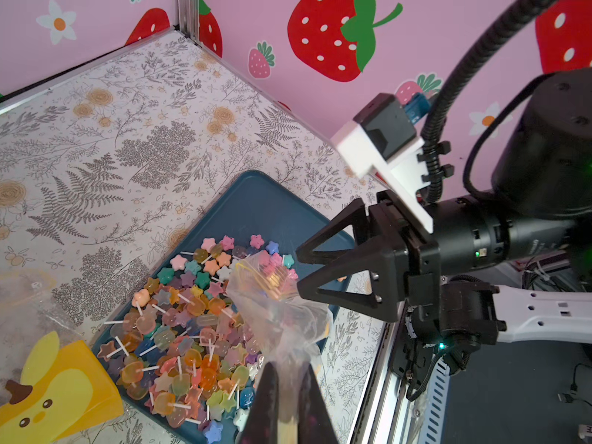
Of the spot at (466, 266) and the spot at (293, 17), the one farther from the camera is the spot at (293, 17).
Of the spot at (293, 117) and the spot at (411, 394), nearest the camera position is the spot at (411, 394).
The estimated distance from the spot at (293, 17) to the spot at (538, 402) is 854 millimetres.
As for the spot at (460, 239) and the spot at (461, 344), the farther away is the spot at (461, 344).
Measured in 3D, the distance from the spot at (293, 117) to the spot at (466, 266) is 506 millimetres.
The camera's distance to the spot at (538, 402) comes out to 482 millimetres.
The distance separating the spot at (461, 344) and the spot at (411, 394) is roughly 112 millimetres.
